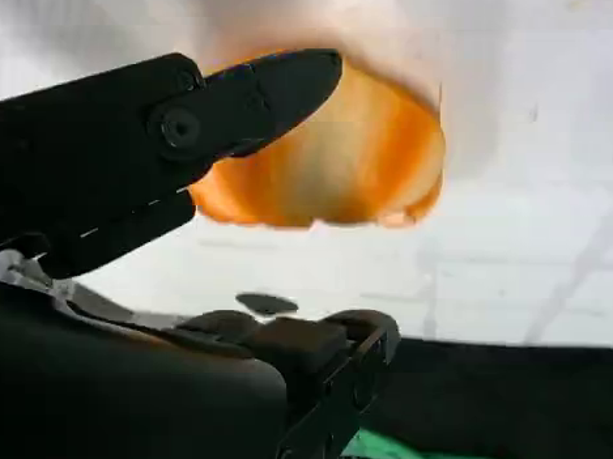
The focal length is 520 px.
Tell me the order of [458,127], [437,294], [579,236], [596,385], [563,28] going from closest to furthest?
[563,28] → [458,127] → [579,236] → [437,294] → [596,385]

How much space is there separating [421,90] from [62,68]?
0.443ft

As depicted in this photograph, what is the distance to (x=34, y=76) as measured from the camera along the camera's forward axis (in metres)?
0.203

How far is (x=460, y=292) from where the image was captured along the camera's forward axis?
0.375 meters

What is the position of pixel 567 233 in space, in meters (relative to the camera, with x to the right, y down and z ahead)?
(0.135, 0.002, 0.267)

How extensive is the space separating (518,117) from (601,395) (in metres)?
0.649

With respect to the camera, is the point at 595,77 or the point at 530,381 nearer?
the point at 595,77

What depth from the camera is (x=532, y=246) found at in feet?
0.943

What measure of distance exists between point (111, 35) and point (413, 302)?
0.310 m

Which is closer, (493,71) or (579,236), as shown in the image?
(493,71)

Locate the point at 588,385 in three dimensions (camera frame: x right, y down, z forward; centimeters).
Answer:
(38.4, 21.2, 69.1)

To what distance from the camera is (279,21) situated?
16.2 centimetres

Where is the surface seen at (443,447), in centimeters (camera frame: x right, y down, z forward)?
(20.7, 33.0, 76.0)

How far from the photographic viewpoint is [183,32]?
171mm

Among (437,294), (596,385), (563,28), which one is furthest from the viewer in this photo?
(596,385)

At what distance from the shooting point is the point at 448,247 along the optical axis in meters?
0.306

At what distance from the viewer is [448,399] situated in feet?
2.450

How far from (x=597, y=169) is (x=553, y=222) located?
5.2cm

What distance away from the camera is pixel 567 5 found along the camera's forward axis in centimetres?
14.3

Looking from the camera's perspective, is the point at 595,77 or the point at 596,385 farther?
the point at 596,385

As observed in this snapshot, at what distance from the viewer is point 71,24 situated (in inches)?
6.86

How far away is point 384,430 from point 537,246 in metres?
0.589

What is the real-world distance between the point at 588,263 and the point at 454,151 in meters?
0.142
